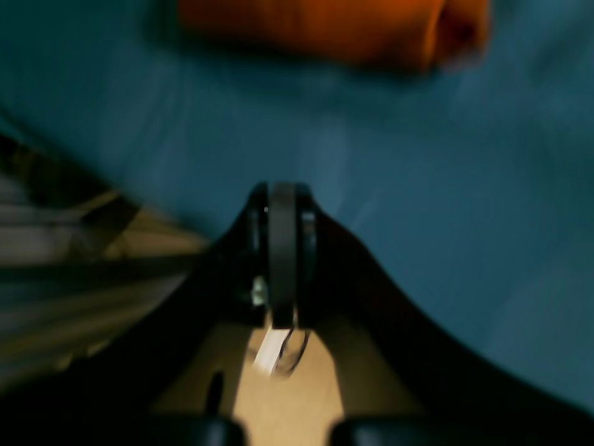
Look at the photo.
> What depth does the camera see the surface at [463, 194] at?
Approx. 172 mm
> What depth does the camera see the surface at [398, 70] at?
Approx. 188 mm
> Say how far the surface at [26, 30] is from the surface at [372, 227].
Approx. 358 mm
> Ranking the surface at [26, 30] and the surface at [143, 59] by distance from the camera, which comes out farther?
The surface at [26, 30]
> Is the surface at [11, 114] or the surface at [372, 227] the nearer one?
The surface at [372, 227]
> How far is the surface at [11, 114] to the surface at [392, 205]?
Approx. 349 mm
> does the surface at [392, 205] exceed 340 mm in distance from the camera
Answer yes or no.
No
> Tell me the distance between the surface at [398, 70] and the surface at [143, 59].
Approx. 185 mm
